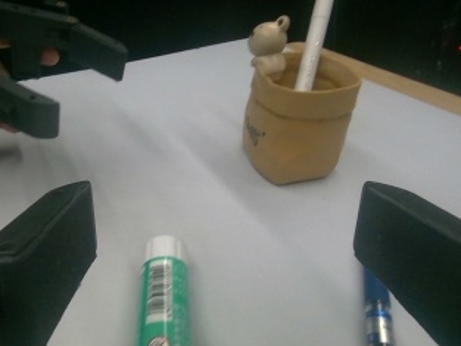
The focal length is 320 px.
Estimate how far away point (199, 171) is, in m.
0.261
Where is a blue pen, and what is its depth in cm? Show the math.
Pixel: (379, 323)
Opposite edges: (366, 312), (389, 310)
Span in pixels = sqrt((389 - 366)**2 + (312 - 310)**2) = 23 px
Physical span ~ 1.1 cm
Depth = focal length * physical span / span in pixels = 320 * 1.1 / 23 = 15.3 cm
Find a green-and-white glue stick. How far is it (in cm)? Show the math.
Pixel: (164, 312)
Opposite edges: (142, 294), (186, 294)
Span in pixels = 186 - 142 = 44 px
Physical span ~ 2.1 cm
Depth = focal length * physical span / span in pixels = 320 * 2.1 / 44 = 15.3 cm
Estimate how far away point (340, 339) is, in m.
0.155
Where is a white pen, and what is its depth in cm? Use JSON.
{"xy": [315, 21], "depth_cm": 23.7}
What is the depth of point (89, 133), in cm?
30.9
